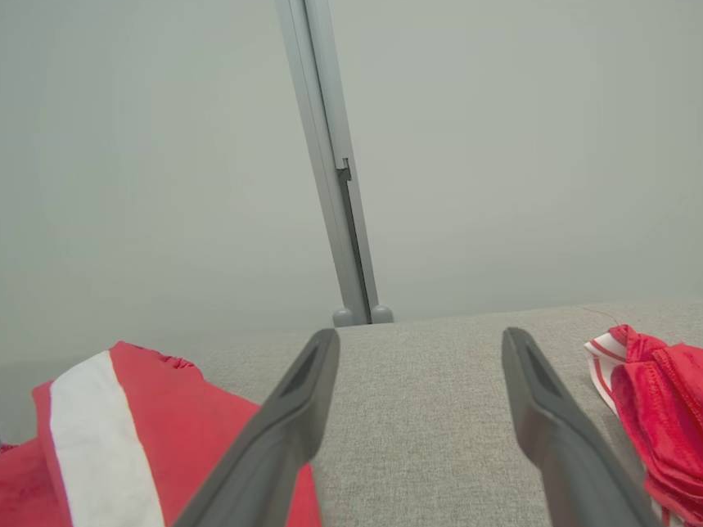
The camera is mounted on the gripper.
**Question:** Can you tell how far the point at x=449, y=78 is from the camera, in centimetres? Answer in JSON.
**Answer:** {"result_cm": 59.2}

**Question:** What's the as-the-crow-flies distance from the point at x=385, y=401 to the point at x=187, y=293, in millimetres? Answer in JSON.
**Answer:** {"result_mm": 611}

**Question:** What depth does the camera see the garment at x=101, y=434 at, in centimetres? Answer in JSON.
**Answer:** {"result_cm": 20.6}

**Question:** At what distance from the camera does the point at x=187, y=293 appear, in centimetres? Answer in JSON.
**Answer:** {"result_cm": 79.5}

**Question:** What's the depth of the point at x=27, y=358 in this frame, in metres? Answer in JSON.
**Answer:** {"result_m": 0.912}

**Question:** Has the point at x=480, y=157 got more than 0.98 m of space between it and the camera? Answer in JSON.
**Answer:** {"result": false}

